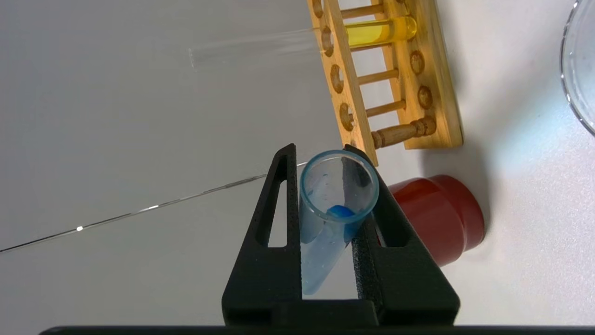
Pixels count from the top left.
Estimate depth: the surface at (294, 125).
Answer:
Close to 17.0 inches.
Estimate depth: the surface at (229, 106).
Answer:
Close to 16.0 inches.
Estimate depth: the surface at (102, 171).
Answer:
Close to 14.7 inches.
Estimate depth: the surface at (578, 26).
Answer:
Close to 5.8 inches.
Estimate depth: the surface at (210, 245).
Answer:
Close to 16.2 inches.
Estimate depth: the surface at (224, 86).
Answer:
Close to 15.9 inches.
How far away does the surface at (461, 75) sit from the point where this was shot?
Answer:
It's roughly 8.7 inches from the lens.
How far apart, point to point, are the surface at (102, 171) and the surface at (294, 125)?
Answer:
Just about 10.1 inches.
